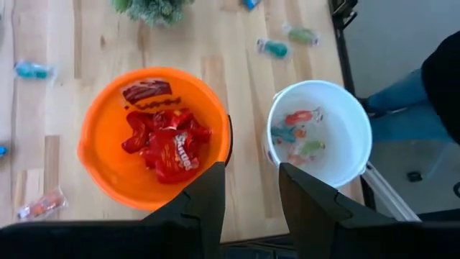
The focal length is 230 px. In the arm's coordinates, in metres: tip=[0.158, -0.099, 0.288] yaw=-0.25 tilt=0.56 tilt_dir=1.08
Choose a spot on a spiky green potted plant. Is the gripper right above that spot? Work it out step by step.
Spiky green potted plant: pixel (160, 11)
Where the gripper would land: (213, 176)
Error right in the picture ≈ -0.088 m
Error up in the picture ≈ 0.238 m
Picture right, in the arm's axes = (cos(yaw), sin(yaw)) = (cos(-0.25), sin(-0.25)) = (0.969, -0.247)
Picture up, in the arm's axes = (-sin(yaw), cos(yaw)) = (0.247, 0.969)
Move = error right × picture right + error up × picture up = -0.088 × (0.969, -0.247) + 0.238 × (0.247, 0.969) = (-0.026, 0.252) m
Target = tip + move = (0.158, -0.099) + (-0.026, 0.252) = (0.132, 0.153) m
Distance to move = √((-0.026)² + 0.252²) = 0.253 m
Lined up (within 0.02 m)? 0.253 ≥ 0.02, so no
